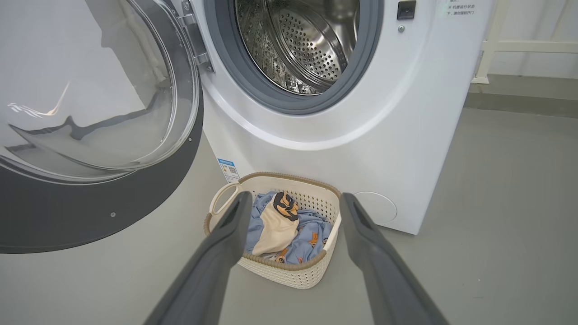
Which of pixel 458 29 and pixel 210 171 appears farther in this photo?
pixel 210 171

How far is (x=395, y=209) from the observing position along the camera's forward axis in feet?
1.545

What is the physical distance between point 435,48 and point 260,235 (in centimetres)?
46.8

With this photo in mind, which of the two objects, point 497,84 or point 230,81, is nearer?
point 230,81

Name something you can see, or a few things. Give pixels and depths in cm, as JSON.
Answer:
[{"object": "clothes", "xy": [311, 230], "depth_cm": 49.5}, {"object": "basket", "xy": [289, 266], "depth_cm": 36.7}]

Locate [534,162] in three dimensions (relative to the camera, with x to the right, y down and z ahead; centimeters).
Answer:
(74.7, 0.6, 63.7)

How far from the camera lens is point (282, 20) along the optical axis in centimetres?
63.2

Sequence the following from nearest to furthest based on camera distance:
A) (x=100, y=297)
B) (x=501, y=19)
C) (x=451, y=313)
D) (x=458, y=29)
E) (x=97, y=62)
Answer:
(x=458, y=29) → (x=97, y=62) → (x=451, y=313) → (x=100, y=297) → (x=501, y=19)

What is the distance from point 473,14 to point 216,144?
1.947 ft

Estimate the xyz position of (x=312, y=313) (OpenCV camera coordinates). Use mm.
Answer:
(50, 294, 424)

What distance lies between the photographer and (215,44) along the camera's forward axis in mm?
443

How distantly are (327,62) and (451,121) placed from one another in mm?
439

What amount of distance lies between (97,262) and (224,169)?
422mm

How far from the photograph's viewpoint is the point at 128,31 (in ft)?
1.170

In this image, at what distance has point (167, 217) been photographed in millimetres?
690

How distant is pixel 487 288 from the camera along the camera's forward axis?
1.338ft

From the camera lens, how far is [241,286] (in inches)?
19.19

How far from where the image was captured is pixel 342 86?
0.382 meters
